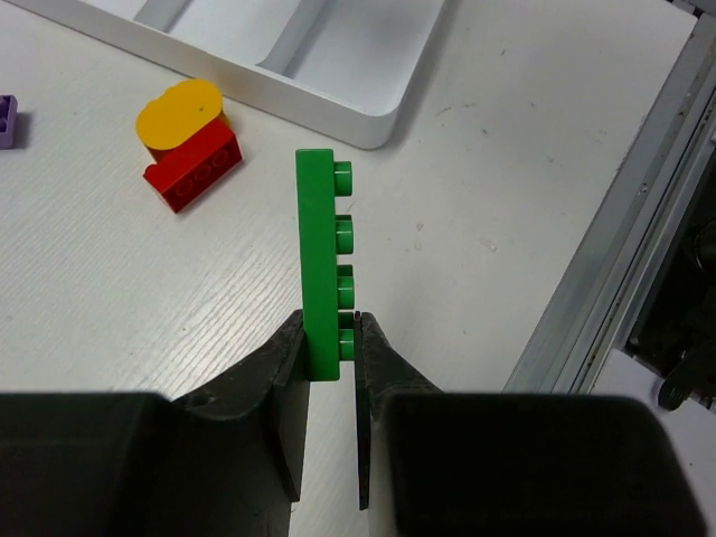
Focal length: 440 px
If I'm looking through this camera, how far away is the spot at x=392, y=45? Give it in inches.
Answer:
14.3 in
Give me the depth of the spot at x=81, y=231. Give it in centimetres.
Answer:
29.9 cm
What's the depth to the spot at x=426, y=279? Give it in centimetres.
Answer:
30.8 cm
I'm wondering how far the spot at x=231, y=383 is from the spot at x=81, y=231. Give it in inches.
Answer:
10.7 in
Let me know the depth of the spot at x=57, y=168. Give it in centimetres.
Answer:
31.0 cm
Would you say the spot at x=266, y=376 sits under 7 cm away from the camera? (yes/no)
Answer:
No
